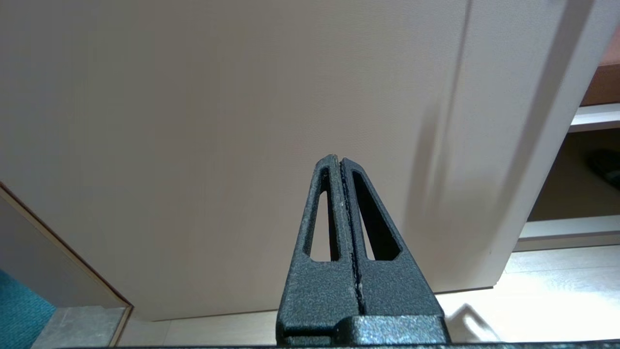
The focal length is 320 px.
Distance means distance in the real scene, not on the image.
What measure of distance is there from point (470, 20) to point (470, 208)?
0.359 m

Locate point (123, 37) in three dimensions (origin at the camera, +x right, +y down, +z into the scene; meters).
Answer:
(-0.232, -0.176, 0.394)

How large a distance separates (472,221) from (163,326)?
82.4 centimetres

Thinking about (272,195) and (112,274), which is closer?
(272,195)

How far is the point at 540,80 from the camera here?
445mm

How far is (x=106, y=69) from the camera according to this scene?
0.418m

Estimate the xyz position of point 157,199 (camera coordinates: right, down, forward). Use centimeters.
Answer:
(-27.4, 4.0, 57.1)

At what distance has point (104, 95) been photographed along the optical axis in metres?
0.442

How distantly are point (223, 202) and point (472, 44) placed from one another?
1.530ft

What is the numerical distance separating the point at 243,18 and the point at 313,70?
10.8 centimetres

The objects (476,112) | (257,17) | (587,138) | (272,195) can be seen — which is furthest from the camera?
(587,138)

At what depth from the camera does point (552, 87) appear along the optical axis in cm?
45.2

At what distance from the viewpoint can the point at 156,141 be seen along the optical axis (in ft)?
1.614

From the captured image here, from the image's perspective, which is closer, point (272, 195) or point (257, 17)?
point (257, 17)

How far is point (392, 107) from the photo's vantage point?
0.466 meters

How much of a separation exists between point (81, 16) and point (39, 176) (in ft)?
1.010

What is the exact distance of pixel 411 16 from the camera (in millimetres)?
387

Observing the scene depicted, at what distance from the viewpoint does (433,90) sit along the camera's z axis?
0.450 meters

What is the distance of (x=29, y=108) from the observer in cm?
45.3

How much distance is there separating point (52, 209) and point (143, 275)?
23.7 cm

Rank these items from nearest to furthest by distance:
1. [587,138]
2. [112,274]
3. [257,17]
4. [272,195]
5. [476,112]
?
[257,17] < [476,112] < [272,195] < [112,274] < [587,138]

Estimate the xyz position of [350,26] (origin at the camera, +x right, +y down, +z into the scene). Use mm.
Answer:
(53, -189, 392)
